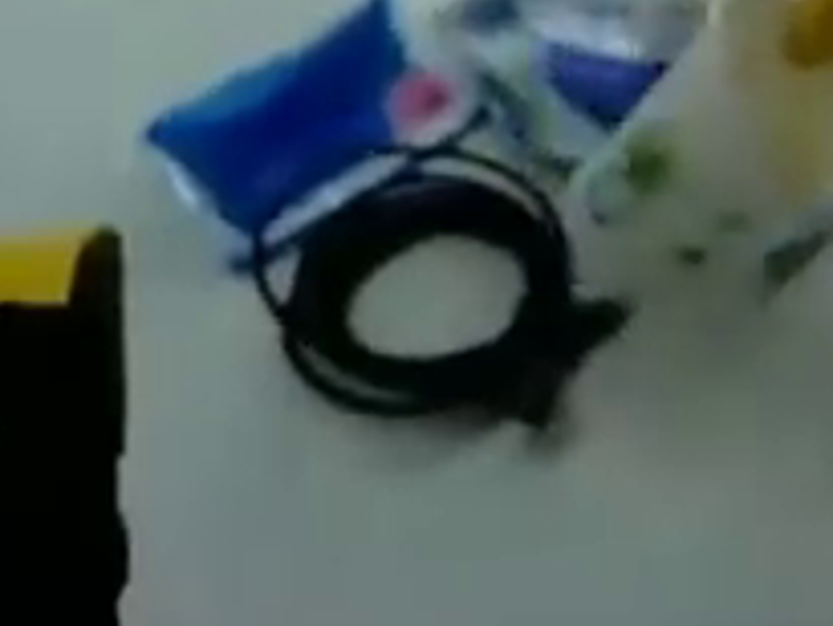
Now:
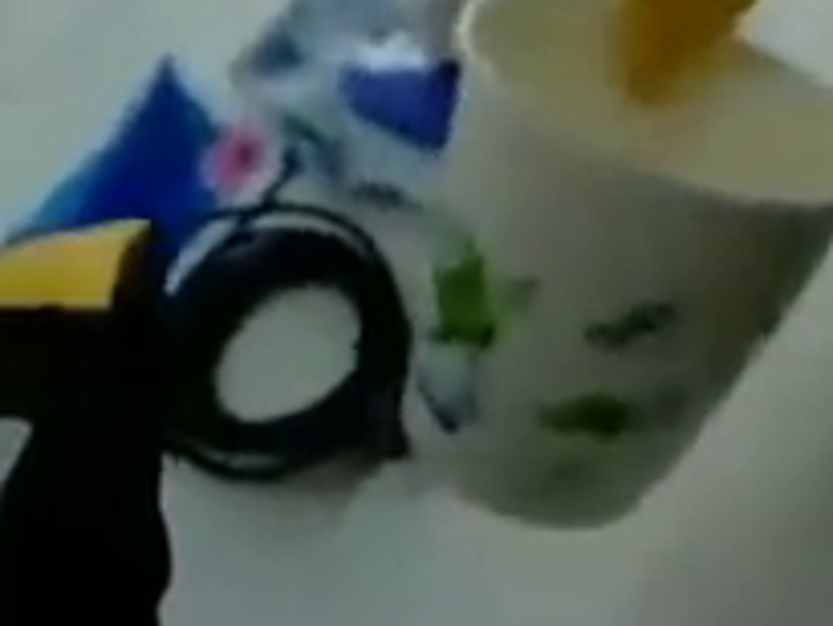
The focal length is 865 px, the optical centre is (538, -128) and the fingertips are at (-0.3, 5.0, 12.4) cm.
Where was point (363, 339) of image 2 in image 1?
[527, 296]
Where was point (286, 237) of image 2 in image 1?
[455, 187]
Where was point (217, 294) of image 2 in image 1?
[366, 231]
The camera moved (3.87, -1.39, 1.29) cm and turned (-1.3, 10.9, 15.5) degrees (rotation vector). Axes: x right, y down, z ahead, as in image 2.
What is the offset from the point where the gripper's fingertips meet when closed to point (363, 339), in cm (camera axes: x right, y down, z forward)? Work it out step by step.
Same point in image 1: (527, 296)
Lens distortion: too large to triangulate
Estimated depth ≈ 24.2 cm
Right of the camera ≈ -5.5 cm
Down from the camera ≈ 14.8 cm
Offset = (right, down, depth) - fingertips = (-5.5, 14.8, 24.2) - (-0.3, 5.0, 12.4) = (-5.2, 9.8, 11.8) cm
Would the fingertips close on that exact spot? no
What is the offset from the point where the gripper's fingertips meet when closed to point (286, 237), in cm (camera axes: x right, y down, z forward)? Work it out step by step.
Same point in image 1: (455, 187)
Lens distortion: too large to triangulate
Estimated depth ≈ 29.3 cm
Right of the camera ≈ -9.4 cm
Down from the camera ≈ 13.6 cm
Offset = (right, down, depth) - fingertips = (-9.4, 13.6, 29.3) - (-0.3, 5.0, 12.4) = (-9.1, 8.6, 16.9) cm
Would the fingertips close on that exact spot? no
